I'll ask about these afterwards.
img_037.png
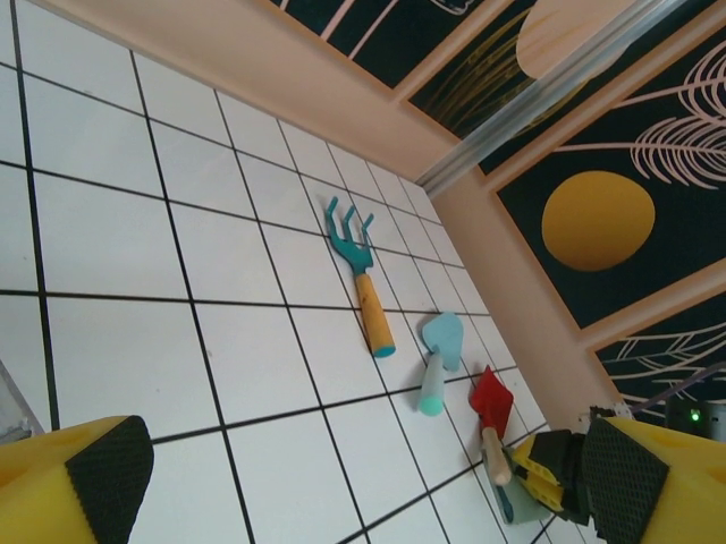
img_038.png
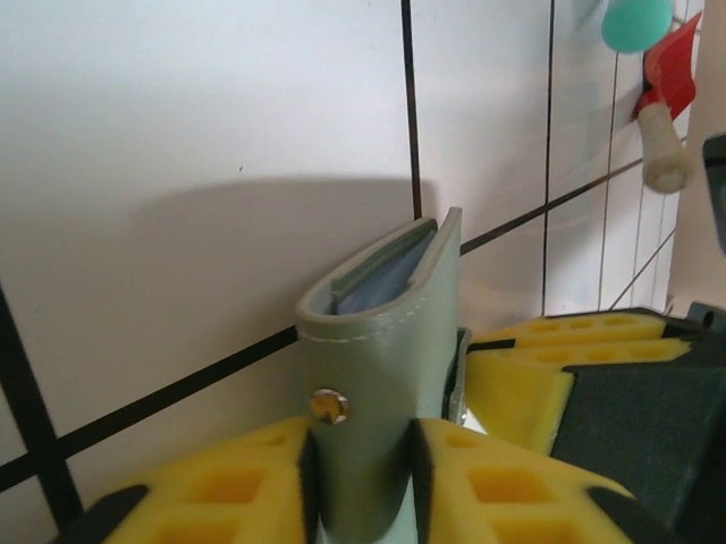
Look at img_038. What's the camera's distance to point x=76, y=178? About 2.6 in.
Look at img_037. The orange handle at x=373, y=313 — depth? Depth: 19.5 in.
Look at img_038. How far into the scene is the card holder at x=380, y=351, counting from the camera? That's 2.9 in.
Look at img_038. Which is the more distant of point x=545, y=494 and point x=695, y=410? That would be point x=695, y=410.
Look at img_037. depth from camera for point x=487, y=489 It's roughly 19.7 in from the lens.
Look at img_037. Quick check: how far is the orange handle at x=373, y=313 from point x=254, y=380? It's about 7.1 in.
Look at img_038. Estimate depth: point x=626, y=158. 11.8 in or so.
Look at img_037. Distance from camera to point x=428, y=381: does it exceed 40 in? No
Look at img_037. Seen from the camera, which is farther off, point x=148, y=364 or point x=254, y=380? I'd go with point x=254, y=380.
